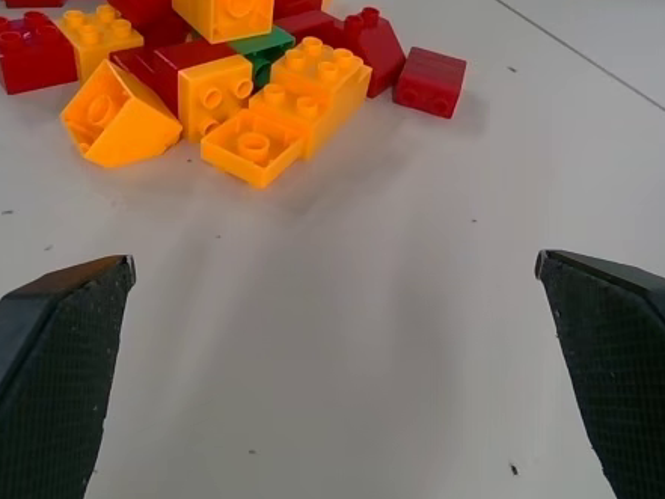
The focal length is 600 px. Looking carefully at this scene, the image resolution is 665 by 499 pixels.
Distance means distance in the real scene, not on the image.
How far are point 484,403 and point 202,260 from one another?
4.13 inches

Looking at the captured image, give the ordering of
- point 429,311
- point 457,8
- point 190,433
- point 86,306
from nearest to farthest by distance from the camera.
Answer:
point 86,306 < point 190,433 < point 429,311 < point 457,8

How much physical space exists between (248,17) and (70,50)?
0.262 ft

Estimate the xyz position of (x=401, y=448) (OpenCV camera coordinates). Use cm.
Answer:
(2.0, 5.6, 17.2)

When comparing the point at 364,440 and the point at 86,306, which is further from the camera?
the point at 364,440

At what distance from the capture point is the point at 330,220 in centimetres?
23.4

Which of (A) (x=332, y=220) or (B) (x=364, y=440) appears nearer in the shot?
(B) (x=364, y=440)

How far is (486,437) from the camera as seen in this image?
0.582 feet

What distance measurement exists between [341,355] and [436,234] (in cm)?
7.2

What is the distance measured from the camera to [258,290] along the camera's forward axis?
204 millimetres

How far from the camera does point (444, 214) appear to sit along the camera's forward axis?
24.6cm

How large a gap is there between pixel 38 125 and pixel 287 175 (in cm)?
10.5

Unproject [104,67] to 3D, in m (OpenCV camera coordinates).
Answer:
(-0.089, -0.072, 0.230)

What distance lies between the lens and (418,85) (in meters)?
0.290

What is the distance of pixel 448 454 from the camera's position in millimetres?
172

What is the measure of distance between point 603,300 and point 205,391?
121 millimetres

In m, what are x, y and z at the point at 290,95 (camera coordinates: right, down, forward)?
(-0.018, -0.065, 0.253)

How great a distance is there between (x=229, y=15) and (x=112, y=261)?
0.596 feet

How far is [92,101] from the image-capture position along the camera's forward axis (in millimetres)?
235

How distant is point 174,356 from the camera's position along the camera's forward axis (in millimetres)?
181

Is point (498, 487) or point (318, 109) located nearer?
point (498, 487)

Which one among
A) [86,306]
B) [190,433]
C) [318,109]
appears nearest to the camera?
[86,306]

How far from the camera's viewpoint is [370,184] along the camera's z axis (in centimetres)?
25.2
